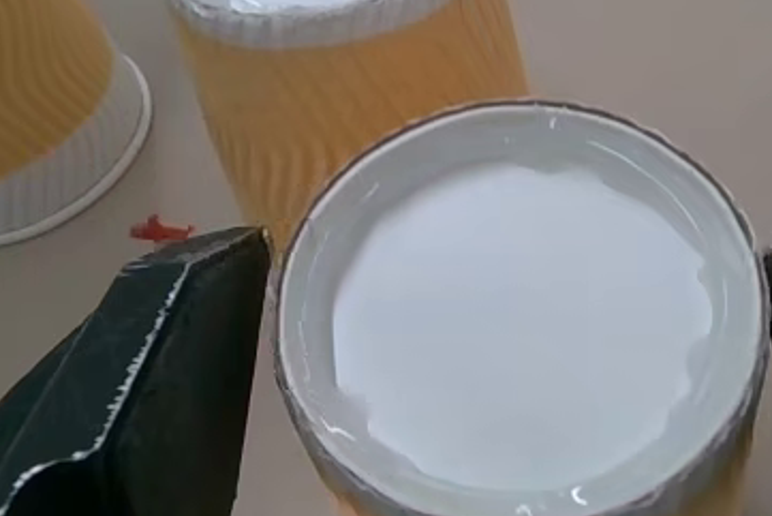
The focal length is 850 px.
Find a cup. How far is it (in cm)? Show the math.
Position in the image: (520, 294)
Edges: (276, 360), (764, 360)
Span in pixels = 764 − 276 = 488 px
Real span ≈ 5.1 cm
Depth = focal length × real span ÷ span in pixels = 850 × 5.1 ÷ 488 = 8.9 cm
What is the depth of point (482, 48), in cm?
14.0
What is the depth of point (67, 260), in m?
0.209
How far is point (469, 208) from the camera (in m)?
0.102
